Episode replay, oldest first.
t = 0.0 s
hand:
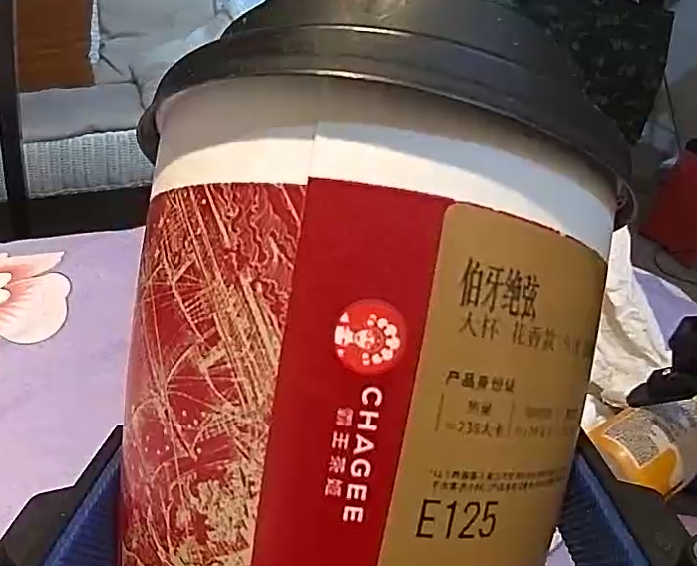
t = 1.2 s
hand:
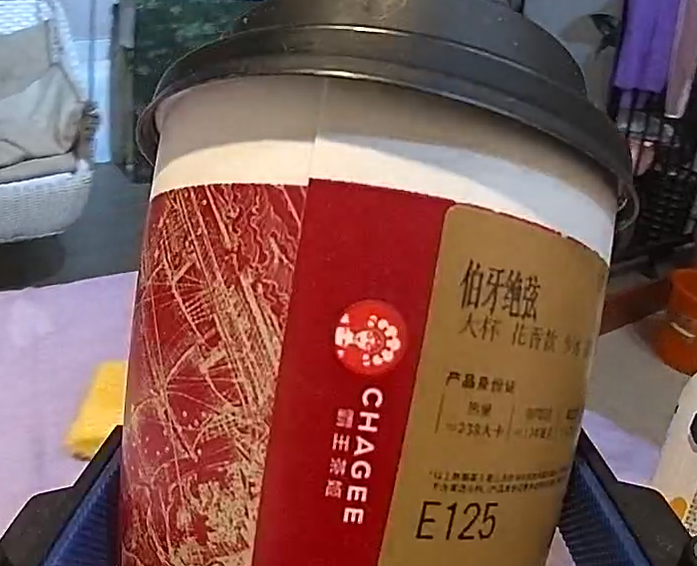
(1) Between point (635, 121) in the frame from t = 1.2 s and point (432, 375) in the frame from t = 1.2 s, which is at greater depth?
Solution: point (635, 121) in the frame from t = 1.2 s
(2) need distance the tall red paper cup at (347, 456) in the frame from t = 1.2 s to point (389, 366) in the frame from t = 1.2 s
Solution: approx. 13 millimetres
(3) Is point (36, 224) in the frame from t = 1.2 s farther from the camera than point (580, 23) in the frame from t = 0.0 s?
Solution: no
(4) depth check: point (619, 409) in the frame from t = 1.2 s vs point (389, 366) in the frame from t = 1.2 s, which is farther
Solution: point (619, 409) in the frame from t = 1.2 s
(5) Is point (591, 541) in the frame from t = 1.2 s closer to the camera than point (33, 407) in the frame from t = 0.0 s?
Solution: yes
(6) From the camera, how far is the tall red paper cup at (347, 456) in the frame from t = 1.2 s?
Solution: approx. 74 millimetres
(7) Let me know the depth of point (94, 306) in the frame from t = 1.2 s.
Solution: approx. 476 millimetres
